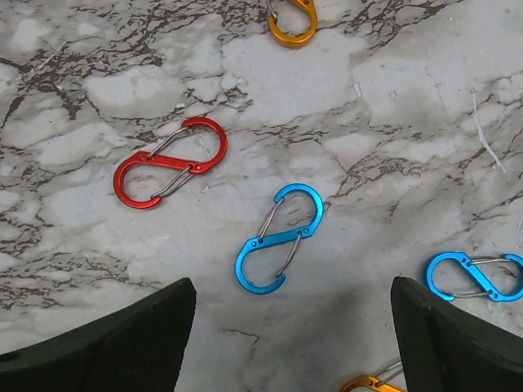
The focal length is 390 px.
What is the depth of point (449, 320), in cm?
9.8
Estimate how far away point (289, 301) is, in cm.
17.0
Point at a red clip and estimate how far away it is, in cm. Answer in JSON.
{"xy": [188, 166], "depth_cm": 15.9}
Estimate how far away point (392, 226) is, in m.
0.18
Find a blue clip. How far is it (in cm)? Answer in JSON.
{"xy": [294, 235], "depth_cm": 16.6}
